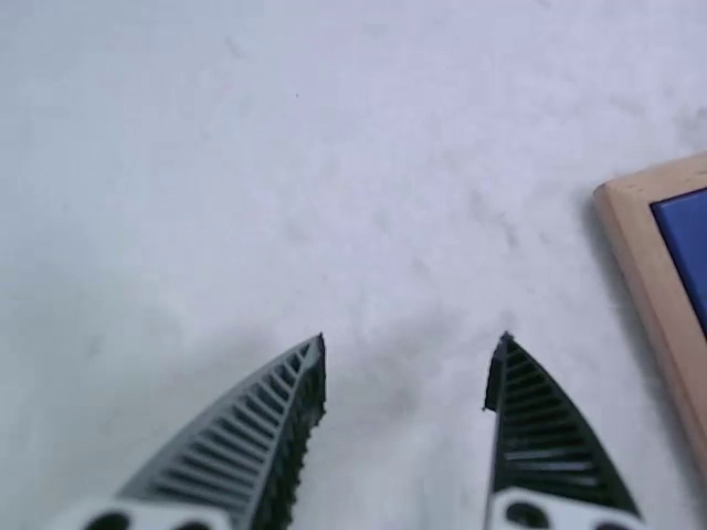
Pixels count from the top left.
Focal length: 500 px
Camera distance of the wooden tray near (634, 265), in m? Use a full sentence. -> Measured from the camera, the wooden tray near (634, 265) is 0.143 m away.
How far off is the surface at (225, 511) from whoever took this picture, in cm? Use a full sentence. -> In camera coordinates, the surface at (225, 511) has a depth of 7.7 cm.
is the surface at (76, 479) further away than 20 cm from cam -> No
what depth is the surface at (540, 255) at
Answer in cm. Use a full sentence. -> The surface at (540, 255) lies at roughly 15.4 cm from the camera.
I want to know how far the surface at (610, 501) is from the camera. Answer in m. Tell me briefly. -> The surface at (610, 501) sits 0.076 m from the camera.
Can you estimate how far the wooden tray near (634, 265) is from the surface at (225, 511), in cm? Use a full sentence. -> In the real scene, the surface at (225, 511) and the wooden tray near (634, 265) are separated by 12.5 cm, point to point.
